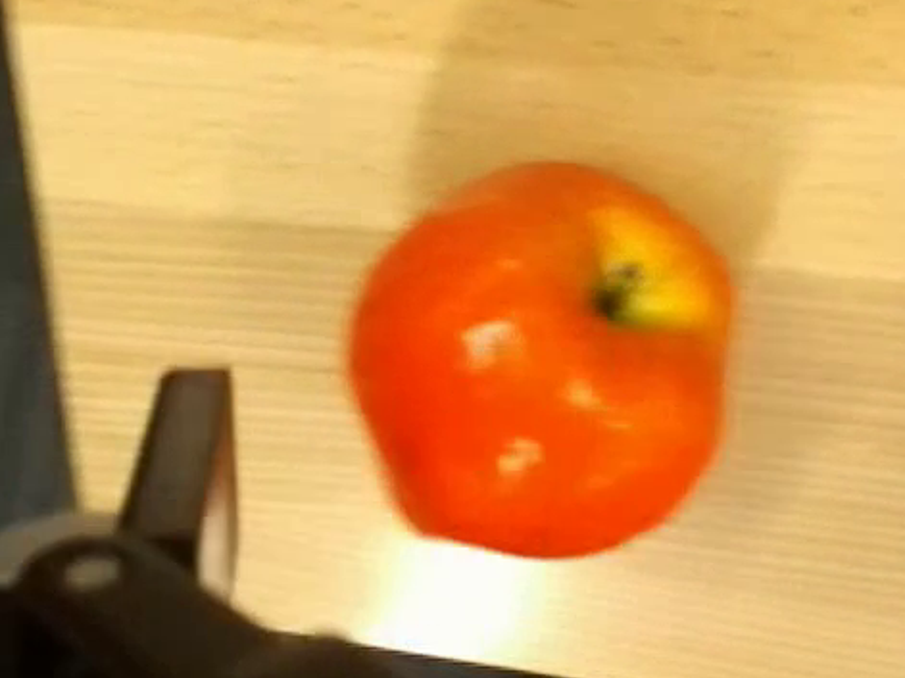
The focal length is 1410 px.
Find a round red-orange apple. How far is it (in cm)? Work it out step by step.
Position in the image: (542, 365)
Endpoints: (522, 555), (553, 161)
Size in pixels = √((553 - 522)² + (555 - 161)²) = 395 px
Physical size ≈ 7.6 cm
Distance from the camera = focal length × physical size / size in pixels = 1410 × 7.6 / 395 = 27.1 cm
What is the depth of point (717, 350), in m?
0.273
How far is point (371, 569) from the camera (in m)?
0.373
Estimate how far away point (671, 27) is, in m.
0.287
